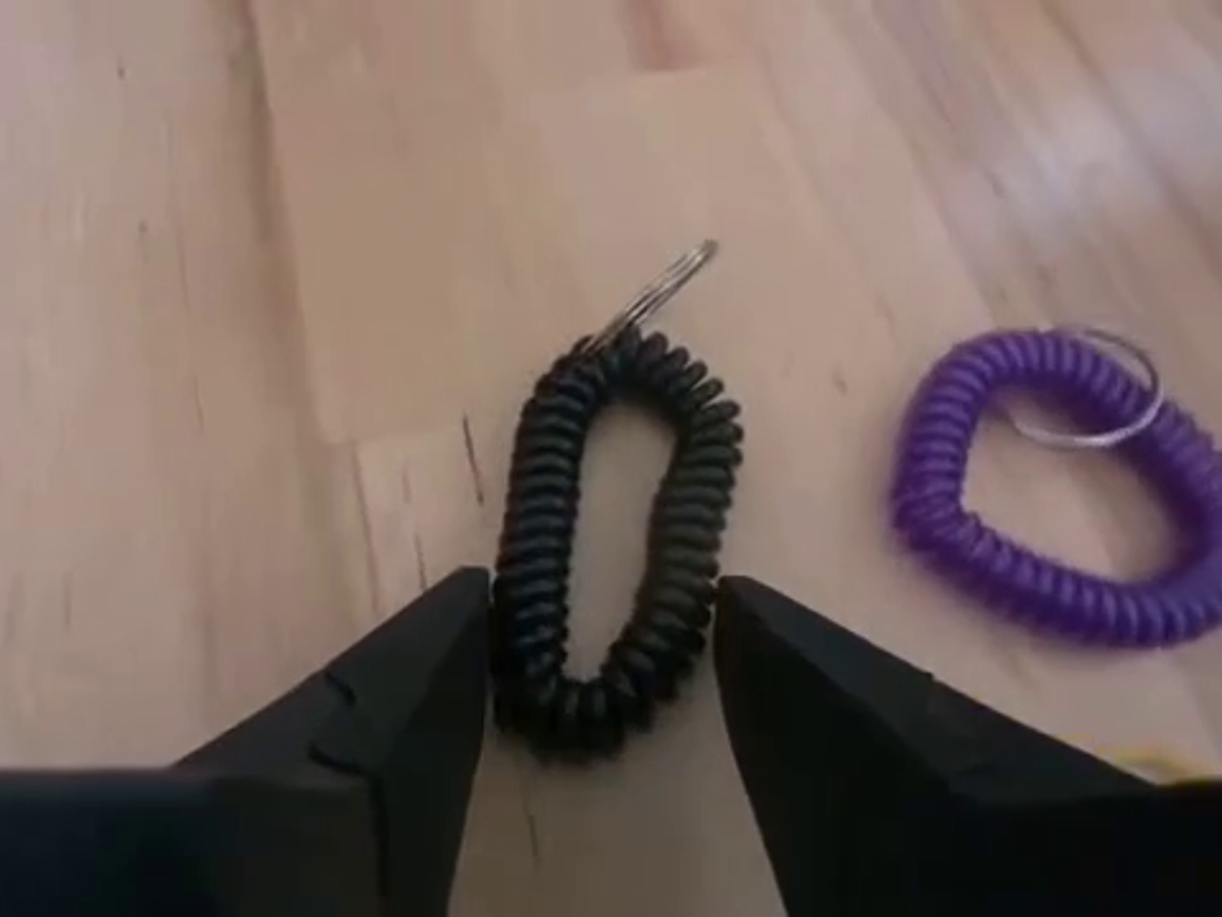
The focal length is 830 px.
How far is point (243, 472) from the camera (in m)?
0.104
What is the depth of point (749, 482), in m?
0.113
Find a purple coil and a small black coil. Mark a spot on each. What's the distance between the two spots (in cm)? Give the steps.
Purple coil: at (1159, 612), depth: about 10.7 cm
Small black coil: at (576, 717), depth: about 9.4 cm
Gap across the image: about 7.7 cm
Depth gap = 10.7 - 9.4 = 1.3 cm
Total distance = sqrt(gap across the image^2 + depth gap^2) = sqrt(7.7^2 + 1.3^2) = 7.8 cm
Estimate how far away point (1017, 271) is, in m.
0.134
